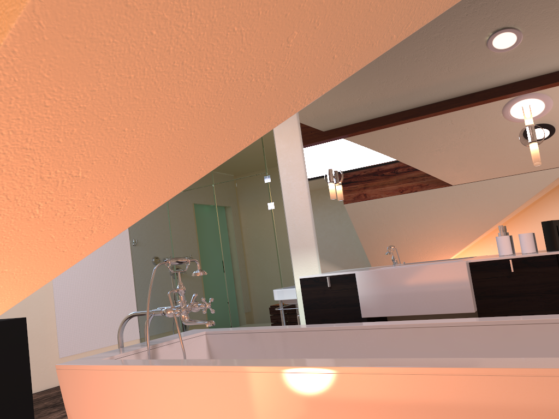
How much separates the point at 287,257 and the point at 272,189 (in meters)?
0.70

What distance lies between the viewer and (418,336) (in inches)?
72.7

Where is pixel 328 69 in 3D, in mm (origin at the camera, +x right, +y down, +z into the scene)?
(86, -278, 843)

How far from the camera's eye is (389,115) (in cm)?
321

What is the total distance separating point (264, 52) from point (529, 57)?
266 cm

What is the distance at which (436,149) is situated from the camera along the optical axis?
9.97ft

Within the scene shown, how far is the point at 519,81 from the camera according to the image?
9.27 feet

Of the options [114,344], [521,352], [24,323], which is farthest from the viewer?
[114,344]

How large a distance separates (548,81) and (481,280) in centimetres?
122

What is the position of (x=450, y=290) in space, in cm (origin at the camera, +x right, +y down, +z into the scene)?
(90, 33, 256)

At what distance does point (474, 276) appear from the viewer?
101 inches

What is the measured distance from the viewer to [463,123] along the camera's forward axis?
2966mm

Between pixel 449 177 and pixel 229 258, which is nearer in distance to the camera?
pixel 449 177

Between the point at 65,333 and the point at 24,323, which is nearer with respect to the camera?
the point at 24,323

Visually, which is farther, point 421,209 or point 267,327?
point 421,209

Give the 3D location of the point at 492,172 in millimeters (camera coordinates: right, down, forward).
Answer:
(1265, -337, 2871)

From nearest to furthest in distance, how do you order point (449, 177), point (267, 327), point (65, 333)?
point (267, 327), point (449, 177), point (65, 333)

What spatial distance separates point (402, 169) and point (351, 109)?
0.56 meters

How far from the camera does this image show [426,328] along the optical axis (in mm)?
1833

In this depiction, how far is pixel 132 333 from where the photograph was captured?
5.70m

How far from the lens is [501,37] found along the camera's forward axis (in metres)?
2.89

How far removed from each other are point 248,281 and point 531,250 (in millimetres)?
2938

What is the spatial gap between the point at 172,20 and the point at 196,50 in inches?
2.5
